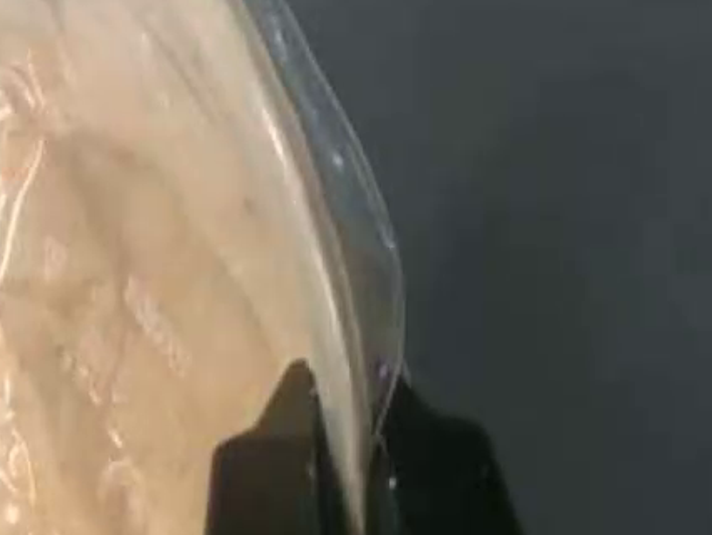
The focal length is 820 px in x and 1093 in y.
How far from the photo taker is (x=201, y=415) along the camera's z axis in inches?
6.88

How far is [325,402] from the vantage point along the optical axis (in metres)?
0.12

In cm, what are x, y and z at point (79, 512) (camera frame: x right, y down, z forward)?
(-6.7, 4.4, 18.7)

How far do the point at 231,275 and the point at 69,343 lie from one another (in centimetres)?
5.3

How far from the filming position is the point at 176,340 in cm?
17.7

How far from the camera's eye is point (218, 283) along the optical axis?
16.7 centimetres

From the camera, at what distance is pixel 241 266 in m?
0.16

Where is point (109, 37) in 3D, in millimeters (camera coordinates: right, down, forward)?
(-51, -35, 165)

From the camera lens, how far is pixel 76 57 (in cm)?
17.2

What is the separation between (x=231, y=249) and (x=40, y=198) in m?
0.06

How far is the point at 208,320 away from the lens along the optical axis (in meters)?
0.17

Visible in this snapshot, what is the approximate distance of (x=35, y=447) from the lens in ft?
0.63

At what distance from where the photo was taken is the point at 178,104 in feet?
0.52

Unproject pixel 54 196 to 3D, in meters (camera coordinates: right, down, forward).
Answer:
(-0.072, -0.013, 0.187)
